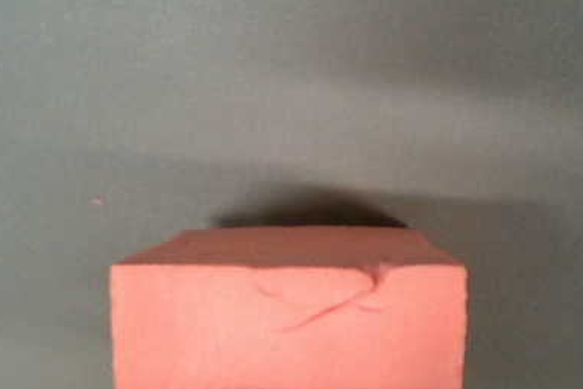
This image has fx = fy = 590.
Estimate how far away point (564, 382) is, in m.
0.176
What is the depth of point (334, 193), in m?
0.164
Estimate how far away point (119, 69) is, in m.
0.158
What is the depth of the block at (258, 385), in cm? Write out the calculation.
Physical size: about 6.4 cm
Opposite edges: (116, 385), (460, 385)
Apparent size = 460 - 116 = 344 px
Depth = focal length * physical size / apparent size = 590 * 6.4 / 344 = 11.0 cm
